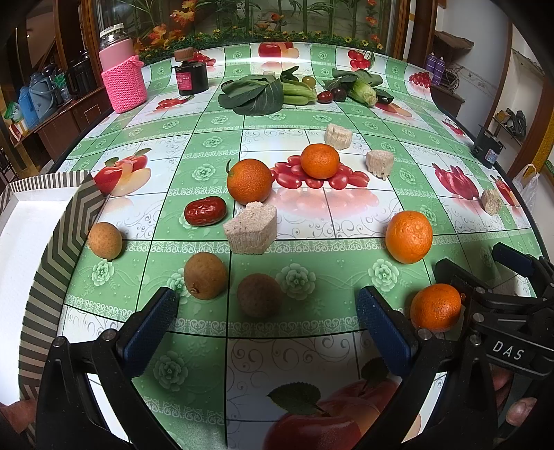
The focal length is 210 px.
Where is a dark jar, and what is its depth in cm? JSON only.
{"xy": [191, 75], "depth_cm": 28.1}
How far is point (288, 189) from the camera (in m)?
0.16
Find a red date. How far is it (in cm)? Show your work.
Pixel: (204, 211)
Endpoints: (185, 217), (226, 206)
Apparent size = √((226 - 185)² + (217 - 206)²) = 42 px
Physical size ≈ 2.8 cm
Distance from the camera = focal length · physical size / apparent size = 210 · 2.8 / 42 = 14.0 cm
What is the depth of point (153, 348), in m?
0.07
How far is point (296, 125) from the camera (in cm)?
22.4
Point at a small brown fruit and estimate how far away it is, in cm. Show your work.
Pixel: (258, 293)
Endpoints: (237, 295), (281, 295)
Apparent size = 281 - 237 = 44 px
Physical size ≈ 2.2 cm
Distance from the camera = focal length · physical size / apparent size = 210 · 2.2 / 44 = 10.5 cm
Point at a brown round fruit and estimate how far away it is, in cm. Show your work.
Pixel: (204, 274)
Endpoints: (190, 258), (219, 294)
Apparent size = √((219 - 190)² + (294 - 258)²) = 46 px
Physical size ≈ 2.4 cm
Distance from the camera = focal length · physical size / apparent size = 210 · 2.4 / 46 = 11.0 cm
